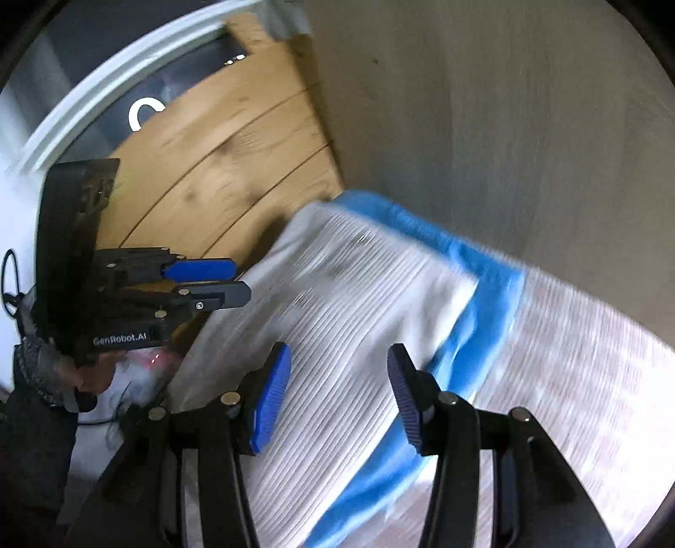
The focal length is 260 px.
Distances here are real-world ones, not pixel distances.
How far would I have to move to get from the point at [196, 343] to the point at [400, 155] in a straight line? ~30.2 centimeters
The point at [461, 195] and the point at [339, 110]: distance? ~18.0 centimeters
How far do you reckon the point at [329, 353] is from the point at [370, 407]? ~4.3 centimeters
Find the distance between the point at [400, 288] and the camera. ~17.3 centimeters
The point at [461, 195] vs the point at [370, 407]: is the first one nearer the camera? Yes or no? no
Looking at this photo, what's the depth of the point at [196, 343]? ~23.3 centimeters
